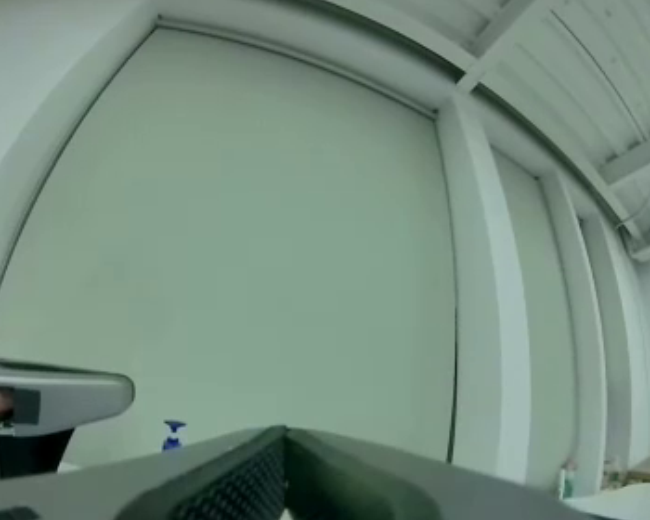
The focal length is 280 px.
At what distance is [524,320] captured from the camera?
0.932m

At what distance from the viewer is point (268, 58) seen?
1.157 meters

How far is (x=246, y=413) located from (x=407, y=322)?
604 mm

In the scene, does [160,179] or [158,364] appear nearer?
[158,364]

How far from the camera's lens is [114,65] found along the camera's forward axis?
82.0 cm

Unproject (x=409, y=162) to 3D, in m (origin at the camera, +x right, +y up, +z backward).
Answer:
(0.383, 0.444, -1.247)

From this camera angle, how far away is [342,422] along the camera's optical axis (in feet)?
2.386

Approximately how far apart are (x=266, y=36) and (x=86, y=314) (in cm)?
137.5

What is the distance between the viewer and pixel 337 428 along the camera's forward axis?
71.5cm

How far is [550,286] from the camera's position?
1346 mm

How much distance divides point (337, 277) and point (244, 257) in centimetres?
29.3

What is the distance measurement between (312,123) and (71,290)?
101.1cm

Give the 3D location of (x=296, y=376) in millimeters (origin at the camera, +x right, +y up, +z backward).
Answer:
(-76, -316, -718)

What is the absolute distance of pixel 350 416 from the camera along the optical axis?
0.742 meters

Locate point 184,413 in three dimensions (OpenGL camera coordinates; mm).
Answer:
(-337, -367, -565)

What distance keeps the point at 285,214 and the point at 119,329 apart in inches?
22.74

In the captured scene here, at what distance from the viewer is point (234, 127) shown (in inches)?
36.70

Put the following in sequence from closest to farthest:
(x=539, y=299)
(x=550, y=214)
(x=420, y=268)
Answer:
(x=420, y=268)
(x=539, y=299)
(x=550, y=214)

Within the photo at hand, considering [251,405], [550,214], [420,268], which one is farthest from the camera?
[550,214]

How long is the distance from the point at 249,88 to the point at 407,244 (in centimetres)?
87.5

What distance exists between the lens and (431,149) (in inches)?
53.93

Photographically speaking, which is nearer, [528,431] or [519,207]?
[528,431]

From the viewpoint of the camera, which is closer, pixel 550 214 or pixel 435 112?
pixel 435 112
